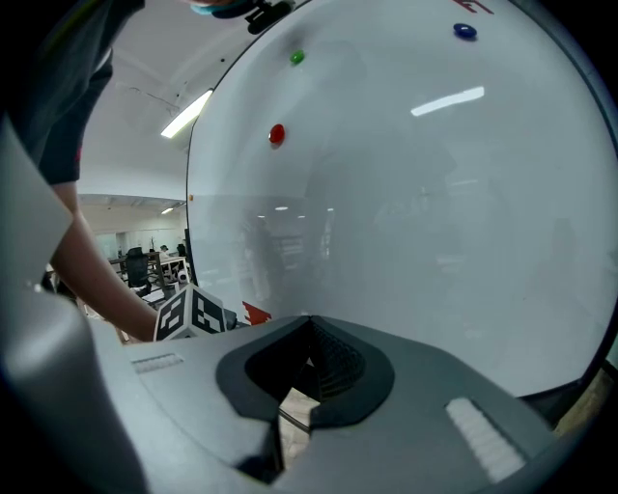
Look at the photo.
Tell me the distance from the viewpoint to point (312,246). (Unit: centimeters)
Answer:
18.0 centimeters
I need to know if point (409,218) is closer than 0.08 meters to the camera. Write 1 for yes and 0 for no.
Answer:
0
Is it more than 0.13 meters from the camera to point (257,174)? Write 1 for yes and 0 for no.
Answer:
1
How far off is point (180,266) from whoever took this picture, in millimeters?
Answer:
3439 millimeters
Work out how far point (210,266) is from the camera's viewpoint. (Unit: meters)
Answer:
0.438 meters
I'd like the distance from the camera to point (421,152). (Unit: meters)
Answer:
0.098 meters
